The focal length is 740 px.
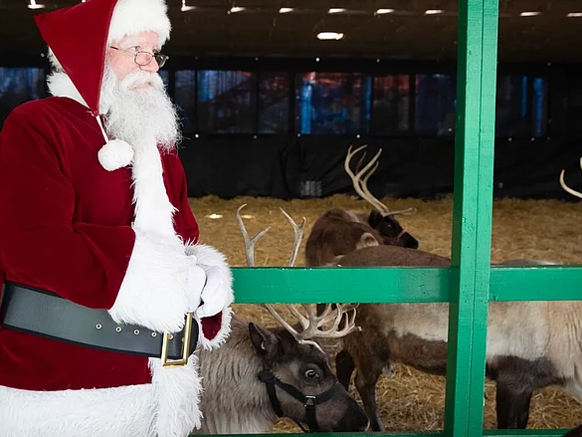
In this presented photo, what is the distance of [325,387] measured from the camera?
2.98 meters

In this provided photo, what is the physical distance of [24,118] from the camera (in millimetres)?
1550

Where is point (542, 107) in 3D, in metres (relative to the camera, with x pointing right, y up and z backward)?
(4.46, 1.98, -13.22)

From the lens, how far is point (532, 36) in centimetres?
1002

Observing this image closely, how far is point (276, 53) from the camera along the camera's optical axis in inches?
480

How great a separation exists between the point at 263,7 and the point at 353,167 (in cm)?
482

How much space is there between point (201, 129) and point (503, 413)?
9.80m

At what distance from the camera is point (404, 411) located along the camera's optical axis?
4.01 meters

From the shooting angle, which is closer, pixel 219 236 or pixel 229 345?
pixel 229 345

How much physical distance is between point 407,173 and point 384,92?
4.92ft

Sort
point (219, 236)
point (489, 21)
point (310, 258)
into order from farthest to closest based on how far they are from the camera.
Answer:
point (219, 236) > point (310, 258) > point (489, 21)

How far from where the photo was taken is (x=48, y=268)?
146cm

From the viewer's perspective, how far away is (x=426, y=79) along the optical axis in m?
12.9

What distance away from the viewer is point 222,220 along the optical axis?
31.6 ft

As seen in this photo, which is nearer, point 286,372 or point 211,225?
point 286,372

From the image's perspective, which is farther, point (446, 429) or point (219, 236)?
point (219, 236)

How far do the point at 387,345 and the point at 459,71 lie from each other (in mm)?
1966

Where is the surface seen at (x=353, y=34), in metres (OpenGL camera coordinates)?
(0.85, 2.50, -10.03)

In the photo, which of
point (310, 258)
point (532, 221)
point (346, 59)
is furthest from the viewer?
point (346, 59)

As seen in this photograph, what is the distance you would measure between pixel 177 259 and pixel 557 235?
803cm

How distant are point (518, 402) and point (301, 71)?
9946mm

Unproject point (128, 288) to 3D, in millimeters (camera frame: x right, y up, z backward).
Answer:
(-338, -145, -1528)

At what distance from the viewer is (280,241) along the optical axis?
26.3ft
